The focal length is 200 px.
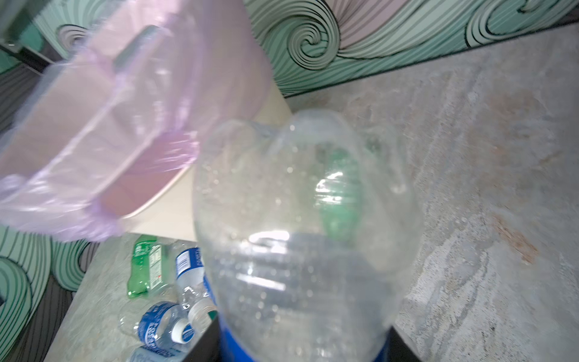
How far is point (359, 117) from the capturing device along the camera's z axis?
0.400m

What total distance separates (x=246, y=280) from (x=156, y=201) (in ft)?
0.319

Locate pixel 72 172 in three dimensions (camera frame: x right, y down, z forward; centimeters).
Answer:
(-13.3, -0.3, 12.1)

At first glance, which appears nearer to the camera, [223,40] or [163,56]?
[163,56]

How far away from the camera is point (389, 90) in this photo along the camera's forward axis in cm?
39.4

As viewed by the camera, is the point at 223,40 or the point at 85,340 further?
the point at 85,340

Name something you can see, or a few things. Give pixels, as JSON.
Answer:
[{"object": "clear blue-labelled bottle", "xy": [300, 225]}]

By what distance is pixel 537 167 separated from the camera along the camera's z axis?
25.4 centimetres

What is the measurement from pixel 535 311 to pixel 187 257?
481 millimetres

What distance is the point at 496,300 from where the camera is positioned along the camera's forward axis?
0.224 m

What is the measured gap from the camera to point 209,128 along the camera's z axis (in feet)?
0.501

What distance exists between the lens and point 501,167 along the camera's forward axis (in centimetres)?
27.0

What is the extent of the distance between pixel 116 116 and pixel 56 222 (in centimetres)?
9.2

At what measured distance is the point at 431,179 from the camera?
30.1cm

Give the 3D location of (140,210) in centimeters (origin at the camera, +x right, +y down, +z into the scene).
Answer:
(-12.2, 2.3, 15.8)

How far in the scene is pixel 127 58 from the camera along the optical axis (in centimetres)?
28.2

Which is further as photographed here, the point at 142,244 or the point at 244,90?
the point at 142,244

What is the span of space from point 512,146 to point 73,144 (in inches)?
17.50
